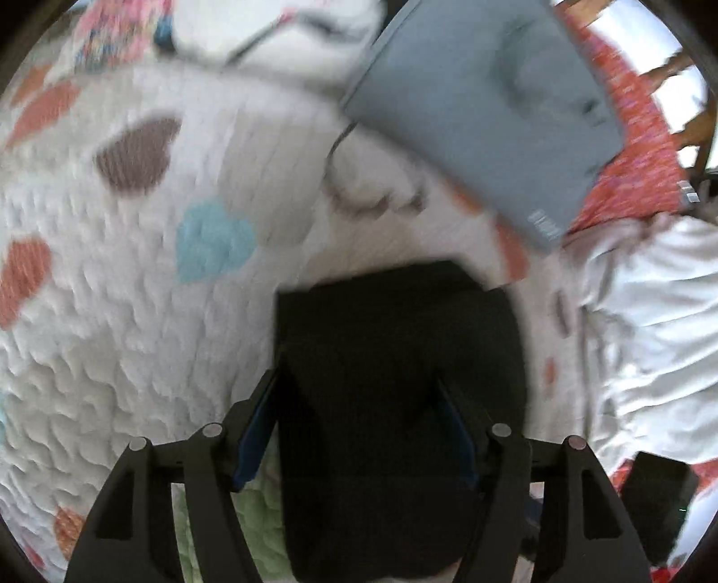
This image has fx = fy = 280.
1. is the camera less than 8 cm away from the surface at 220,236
no
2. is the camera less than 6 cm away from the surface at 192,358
no
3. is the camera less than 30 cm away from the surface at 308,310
yes
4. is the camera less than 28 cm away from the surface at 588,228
no
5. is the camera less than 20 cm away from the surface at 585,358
no
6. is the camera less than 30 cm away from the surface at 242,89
yes
